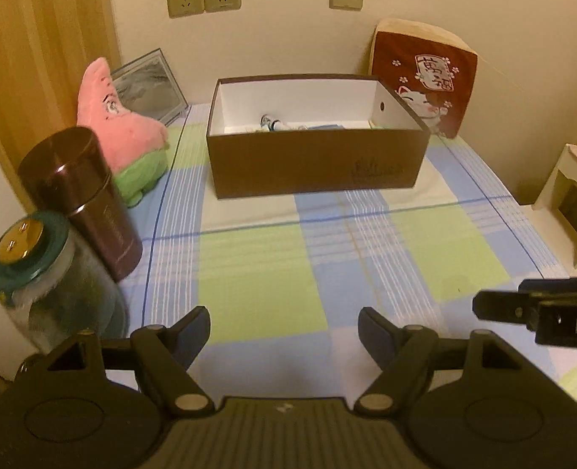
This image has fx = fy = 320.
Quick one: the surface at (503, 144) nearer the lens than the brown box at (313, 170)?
no
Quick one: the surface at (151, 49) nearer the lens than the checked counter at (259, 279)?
no
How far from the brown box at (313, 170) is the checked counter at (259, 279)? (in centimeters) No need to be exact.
I'd say 19 cm.
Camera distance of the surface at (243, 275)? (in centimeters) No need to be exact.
Maybe 40 cm.
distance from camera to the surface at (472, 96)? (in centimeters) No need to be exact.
I'd say 85 cm.
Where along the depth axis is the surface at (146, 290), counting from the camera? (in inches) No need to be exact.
Roughly 15 in.
